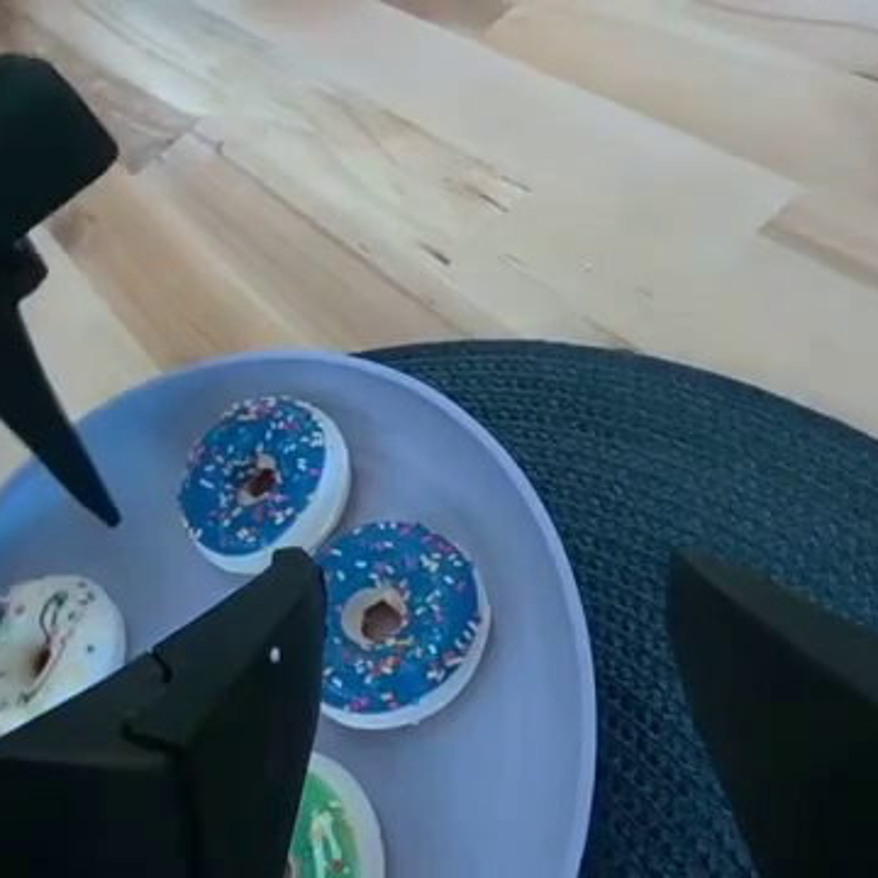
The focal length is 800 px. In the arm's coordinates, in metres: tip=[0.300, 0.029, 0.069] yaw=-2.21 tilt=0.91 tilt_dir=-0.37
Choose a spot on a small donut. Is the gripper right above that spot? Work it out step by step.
Small donut: at (406, 593)
Spot straight below the gripper: (566, 669)
Error right in the picture ≈ -0.036 m
Error up in the picture ≈ 0.020 m
Picture right, in the arm's axes = (cos(yaw), sin(yaw)) = (cos(-2.21), sin(-2.21)) = (-0.597, -0.803)
Picture up, in the arm's axes = (-sin(yaw), cos(yaw)) = (0.803, -0.597)
Move = error right × picture right + error up × picture up = -0.036 × (-0.597, -0.803) + 0.020 × (0.803, -0.597) = (0.038, 0.017) m
Goal = tip + move = (0.300, 0.029) + (0.038, 0.017) = (0.338, 0.046) m
Length of the move = √(0.038² + 0.017²) = 0.042 m
Lined up (within 0.02 m)? 0.042 ≥ 0.02, so no
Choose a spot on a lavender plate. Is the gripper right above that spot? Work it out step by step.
Lavender plate: at (476, 779)
Spot straight below the gripper: (566, 669)
Error right in the picture ≈ -0.022 m
Error up in the picture ≈ -0.018 m
Picture right, in the arm's axes = (cos(yaw), sin(yaw)) = (cos(-2.21), sin(-2.21)) = (-0.597, -0.803)
Picture up, in the arm's axes = (-sin(yaw), cos(yaw)) = (0.803, -0.597)
Move = error right × picture right + error up × picture up = -0.022 × (-0.597, -0.803) + (-0.018) × (0.803, -0.597) = (-0.001, 0.028) m
Goal = tip + move = (0.300, 0.029) + (-0.001, 0.028) = (0.299, 0.057) m
Length of the move = √((-0.001)² + 0.028²) = 0.028 m
Lined up (within 0.02 m)? 0.028 ≥ 0.02, so no
